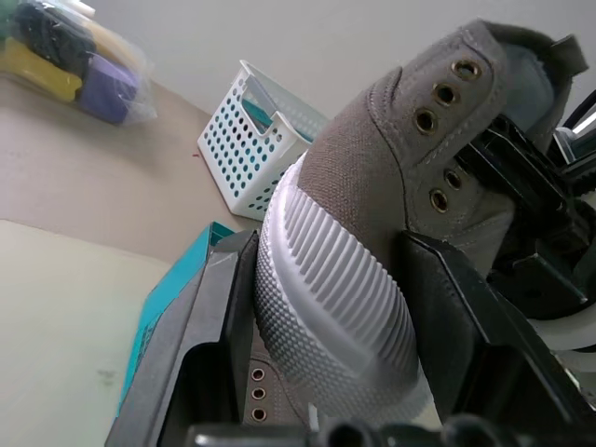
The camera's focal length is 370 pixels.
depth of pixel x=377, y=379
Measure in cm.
7.6 cm
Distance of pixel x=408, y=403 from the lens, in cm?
8.2 cm
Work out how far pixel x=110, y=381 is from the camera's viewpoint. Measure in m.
0.206 m
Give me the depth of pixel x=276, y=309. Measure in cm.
7.7 cm
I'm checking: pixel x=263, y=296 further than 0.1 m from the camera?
no
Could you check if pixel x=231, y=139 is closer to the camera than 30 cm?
no
